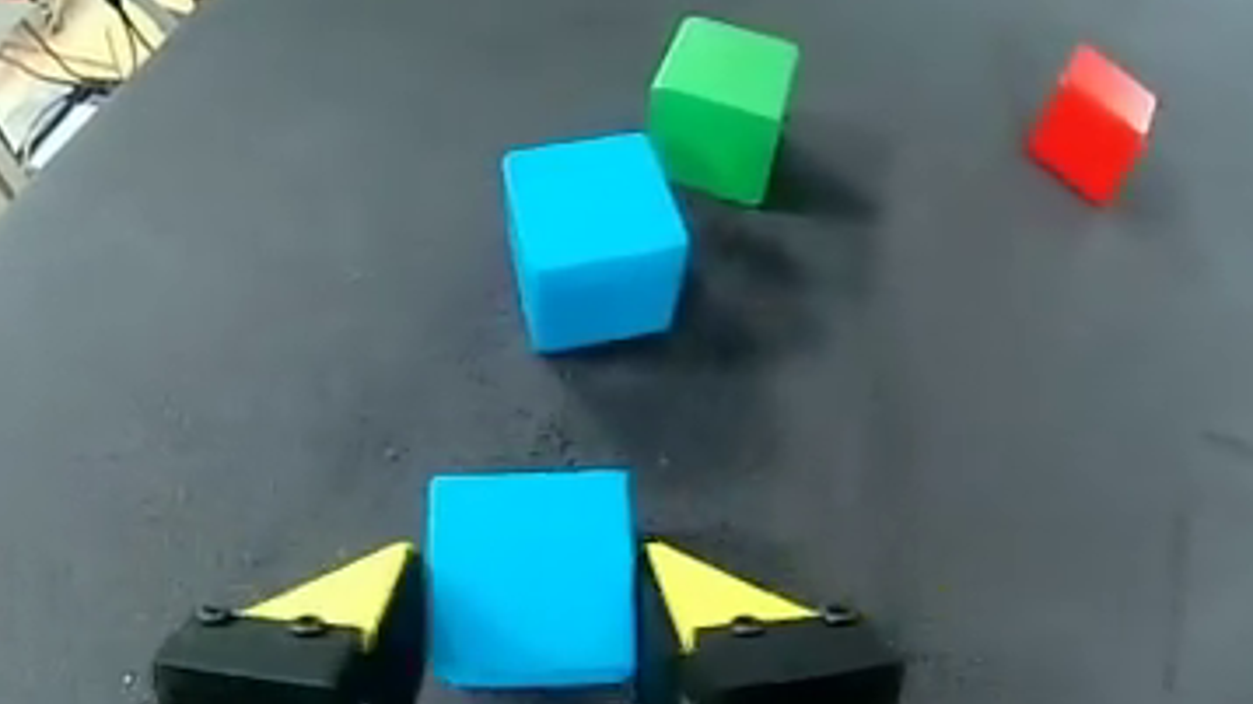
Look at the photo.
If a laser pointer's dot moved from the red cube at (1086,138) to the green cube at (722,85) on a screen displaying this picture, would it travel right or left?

left

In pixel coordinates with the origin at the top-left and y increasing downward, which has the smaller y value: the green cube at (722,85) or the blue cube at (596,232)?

the green cube

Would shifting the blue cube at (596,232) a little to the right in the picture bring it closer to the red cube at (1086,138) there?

yes

